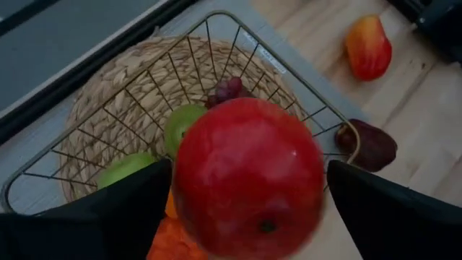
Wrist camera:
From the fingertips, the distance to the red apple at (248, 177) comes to 2.4 centimeters.
